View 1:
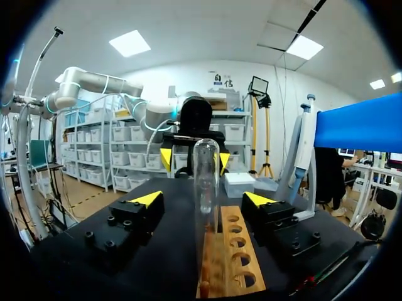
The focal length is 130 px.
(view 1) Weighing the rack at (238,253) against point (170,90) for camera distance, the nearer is the rack at (238,253).
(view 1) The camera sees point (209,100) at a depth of 7 feet.
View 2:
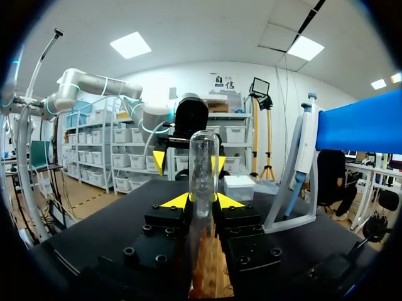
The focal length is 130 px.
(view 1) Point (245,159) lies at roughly 7 feet from the camera.
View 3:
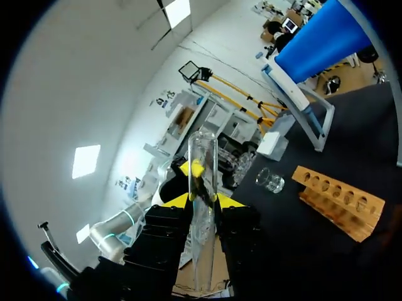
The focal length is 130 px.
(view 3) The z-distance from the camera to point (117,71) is 5 feet.
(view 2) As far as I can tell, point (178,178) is 4 feet from the camera.
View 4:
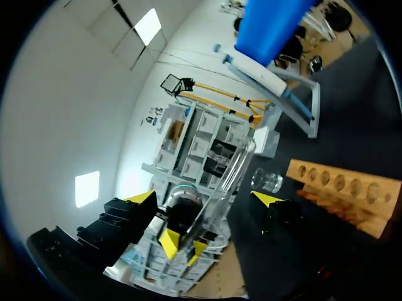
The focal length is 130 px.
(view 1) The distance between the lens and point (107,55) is 5 feet.
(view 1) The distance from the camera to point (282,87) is 7 feet.
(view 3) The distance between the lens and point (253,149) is 5 feet.
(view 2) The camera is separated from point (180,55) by 7 feet.
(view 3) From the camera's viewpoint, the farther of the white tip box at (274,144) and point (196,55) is point (196,55).
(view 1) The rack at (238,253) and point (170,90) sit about 7 feet from each other.
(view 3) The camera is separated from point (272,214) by 1 foot.
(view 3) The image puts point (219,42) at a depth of 7 feet.
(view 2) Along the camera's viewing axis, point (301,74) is 7 feet out.
